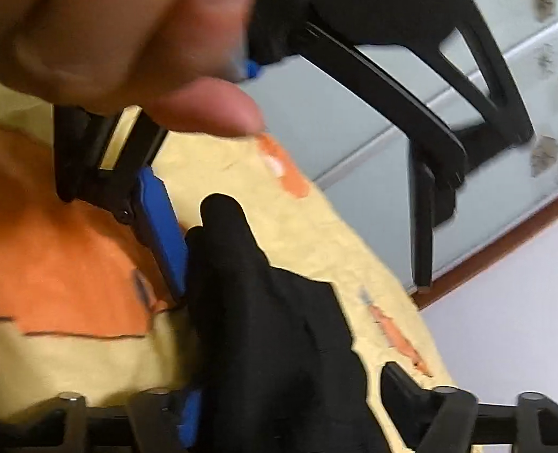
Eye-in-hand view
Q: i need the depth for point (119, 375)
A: 0.130 m
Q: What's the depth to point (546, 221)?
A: 1.314 m
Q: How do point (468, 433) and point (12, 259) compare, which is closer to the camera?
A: point (468, 433)
